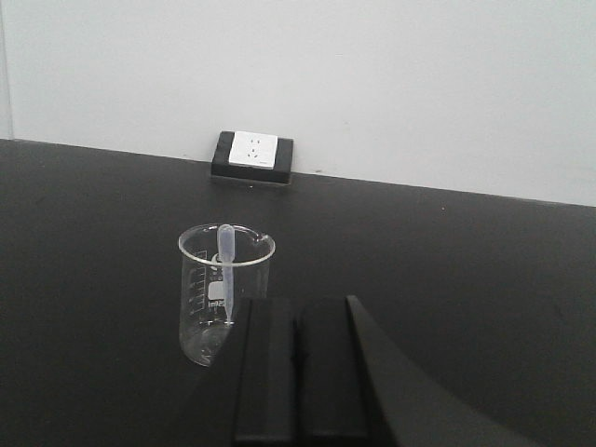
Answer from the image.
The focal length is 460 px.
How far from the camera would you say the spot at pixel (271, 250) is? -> I'd estimate 36.3 centimeters.
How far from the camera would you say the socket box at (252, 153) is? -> I'd estimate 86.5 centimeters.
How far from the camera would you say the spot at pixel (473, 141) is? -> I'd estimate 90.2 centimeters.
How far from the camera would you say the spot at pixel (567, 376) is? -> I'd estimate 40.2 centimeters.
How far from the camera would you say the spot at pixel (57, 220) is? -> I'd estimate 58.9 centimeters.
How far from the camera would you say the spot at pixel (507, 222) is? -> I'd estimate 78.6 centimeters.
